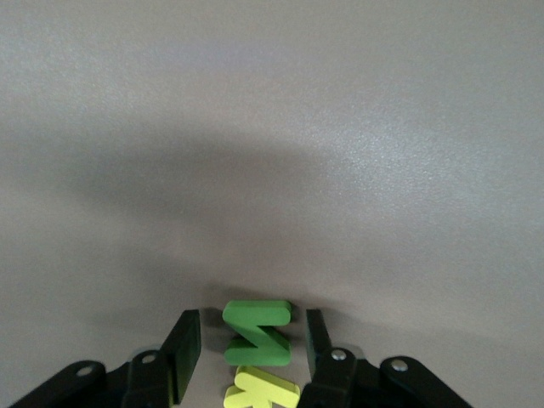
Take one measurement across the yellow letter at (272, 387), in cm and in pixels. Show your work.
Real size ≈ 3.4 cm
Edges: (229, 387), (298, 387)
Size in the image = 298 - 229 = 69 px
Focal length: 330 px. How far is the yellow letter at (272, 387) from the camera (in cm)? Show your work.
Depth = focal length * real size / size in the image = 330 * 3.4 / 69 = 16.3 cm
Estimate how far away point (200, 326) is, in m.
0.161
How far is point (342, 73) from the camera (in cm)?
14.4
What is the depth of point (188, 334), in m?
0.136
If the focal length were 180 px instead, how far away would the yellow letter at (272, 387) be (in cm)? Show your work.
Depth = focal length * real size / size in the image = 180 * 3.4 / 69 = 8.9 cm
